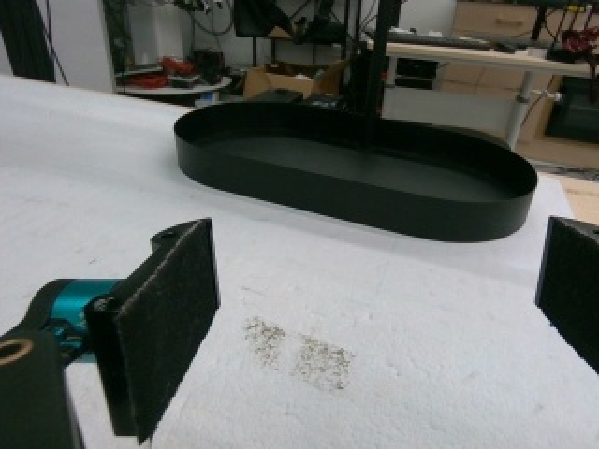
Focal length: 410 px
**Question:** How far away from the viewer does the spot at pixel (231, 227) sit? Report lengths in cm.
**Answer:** 26.2cm

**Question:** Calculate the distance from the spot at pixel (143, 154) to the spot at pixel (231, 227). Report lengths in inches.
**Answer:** 6.0in

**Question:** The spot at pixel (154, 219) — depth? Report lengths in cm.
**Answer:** 26.6cm

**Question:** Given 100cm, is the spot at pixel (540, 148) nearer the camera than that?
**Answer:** no

